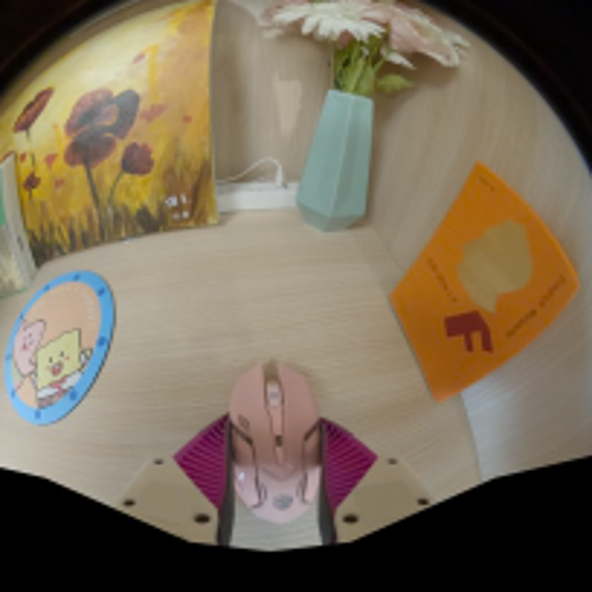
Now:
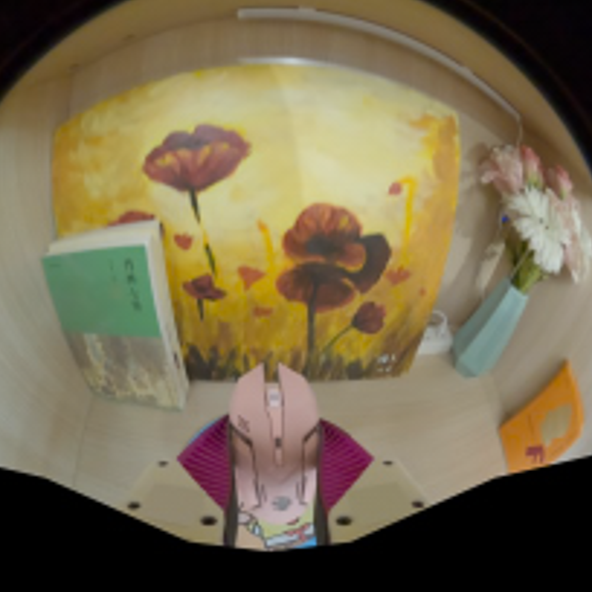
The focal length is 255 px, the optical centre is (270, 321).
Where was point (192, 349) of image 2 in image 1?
[32, 234]
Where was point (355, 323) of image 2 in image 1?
[125, 167]
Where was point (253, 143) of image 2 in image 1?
[56, 86]
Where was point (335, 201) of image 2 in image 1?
[93, 88]
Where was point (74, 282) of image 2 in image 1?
out of view
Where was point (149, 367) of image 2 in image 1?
[4, 251]
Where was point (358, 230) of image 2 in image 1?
[110, 96]
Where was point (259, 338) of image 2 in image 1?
[62, 206]
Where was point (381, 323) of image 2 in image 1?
[151, 161]
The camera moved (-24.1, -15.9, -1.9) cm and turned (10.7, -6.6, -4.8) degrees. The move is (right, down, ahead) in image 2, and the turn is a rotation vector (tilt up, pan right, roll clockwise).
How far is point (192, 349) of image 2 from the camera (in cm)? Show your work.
Match in image 1: (32, 234)
Lens distortion: too large to triangulate
Estimated depth ≈ 33.0 cm
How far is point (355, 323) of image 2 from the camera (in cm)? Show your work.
Match in image 1: (125, 167)
Lens distortion: too large to triangulate
Estimated depth ≈ 30.3 cm
